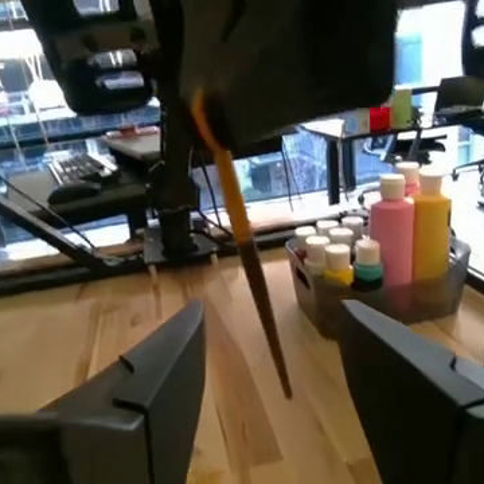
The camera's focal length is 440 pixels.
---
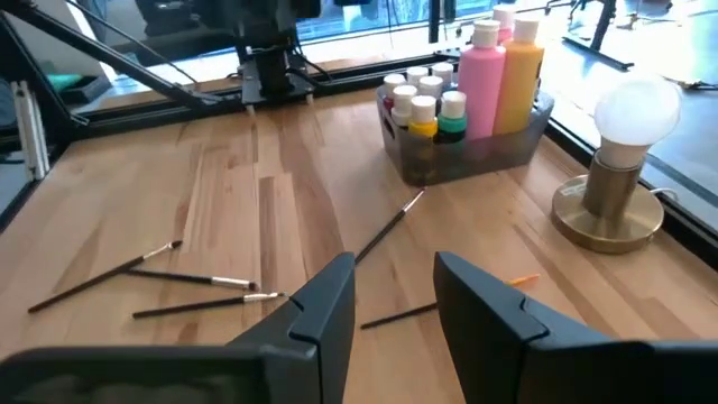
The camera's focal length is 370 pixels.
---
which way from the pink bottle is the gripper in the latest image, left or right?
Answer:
left
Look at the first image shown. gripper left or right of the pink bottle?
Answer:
left
